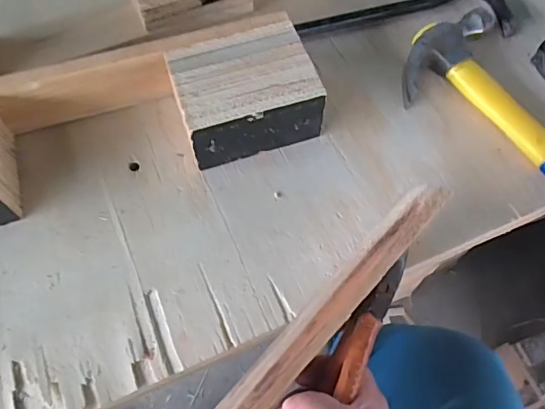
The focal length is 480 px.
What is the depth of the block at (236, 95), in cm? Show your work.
Endpoints: (180, 111), (317, 71)
Real size ≈ 13.0 cm
Size in pixels = √((317 - 180)² + (111 - 71)²) = 143 px
Distance from the camera = focal length · real size / size in pixels = 480 · 13.0 / 143 = 43.6 cm
